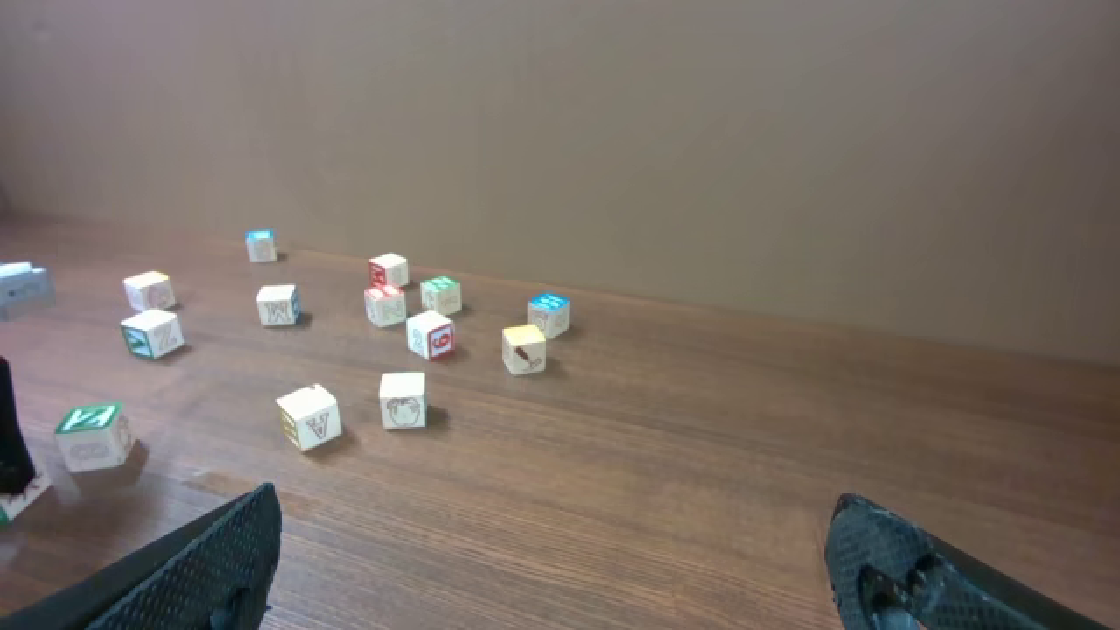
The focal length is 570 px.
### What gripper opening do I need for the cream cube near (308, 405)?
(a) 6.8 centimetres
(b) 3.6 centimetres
b

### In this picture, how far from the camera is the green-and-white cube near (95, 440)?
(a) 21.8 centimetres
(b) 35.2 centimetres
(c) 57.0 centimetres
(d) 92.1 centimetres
b

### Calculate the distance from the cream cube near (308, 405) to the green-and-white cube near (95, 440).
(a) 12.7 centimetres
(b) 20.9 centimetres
a

